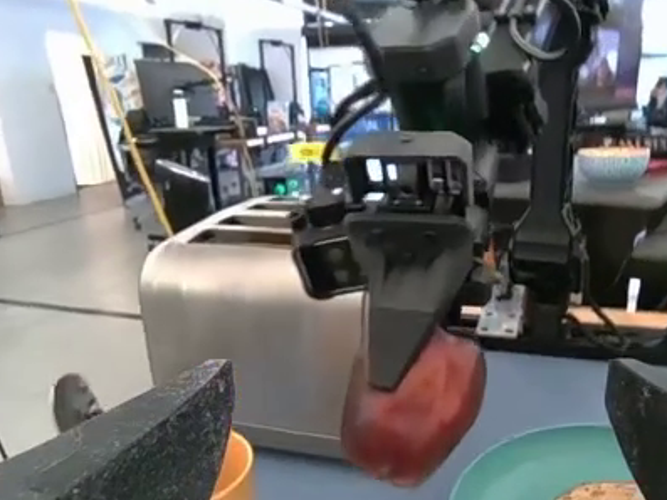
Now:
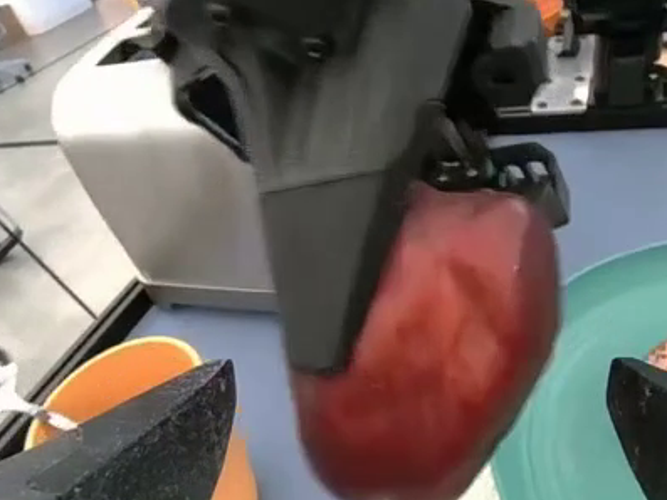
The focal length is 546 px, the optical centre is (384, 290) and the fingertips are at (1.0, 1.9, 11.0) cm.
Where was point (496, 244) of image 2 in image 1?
[466, 357]
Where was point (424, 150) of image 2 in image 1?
[447, 311]
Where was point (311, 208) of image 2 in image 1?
[396, 321]
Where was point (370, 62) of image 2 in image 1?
[436, 270]
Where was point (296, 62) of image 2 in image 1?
[394, 261]
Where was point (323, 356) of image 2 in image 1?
[388, 381]
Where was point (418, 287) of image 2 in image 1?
[433, 365]
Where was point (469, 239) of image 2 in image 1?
[456, 352]
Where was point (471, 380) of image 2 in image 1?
[445, 412]
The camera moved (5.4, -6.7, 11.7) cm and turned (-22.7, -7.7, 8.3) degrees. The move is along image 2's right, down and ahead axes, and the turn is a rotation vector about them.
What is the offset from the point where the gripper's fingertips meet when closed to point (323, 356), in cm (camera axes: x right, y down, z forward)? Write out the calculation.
In image 1: (388, 381)
Lens distortion: small
With the camera's turn undone = (388, 381) rotated by (22.7, 7.7, -8.3) degrees = (461, 155)
Shift in y = 155 - 356 = -201 px
Pixels from centre = 155 - 290 = -135 px
Depth = (focal length × move down - pixels from centre × move ahead) / shift = (546 × (-6.7) - (-135) × 11.7) / (-201) = (-3658.2 - (-1579.5)) / (-201) = -2078.7 / (-201) = 10.3 cm
Right of the camera = (x - centre x) × depth / focal length = (323 - 384) × 10.3 / 546 = -1.2 cm
Down from the camera = (y - centre y) × depth / focal length = (356 - 290) × 10.3 / 546 = 1.2 cm
Offset = (right, down, depth) - fingertips = (-1.2, 1.2, 10.3) - (1.0, 1.9, 11.0) = (-2.2, -0.7, -0.7) cm
Between the fingers? maybe
